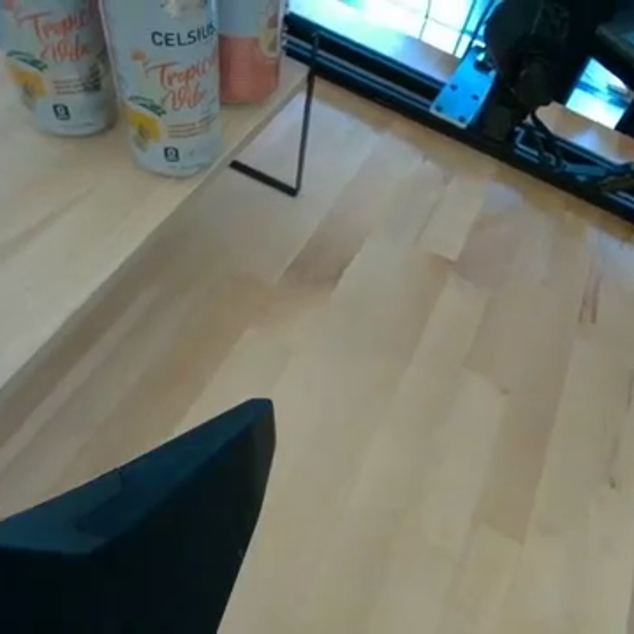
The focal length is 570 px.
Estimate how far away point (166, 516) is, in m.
0.07
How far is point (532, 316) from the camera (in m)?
0.58
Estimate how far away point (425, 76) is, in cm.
73.5
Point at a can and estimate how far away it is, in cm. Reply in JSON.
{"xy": [162, 32], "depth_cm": 28.9}
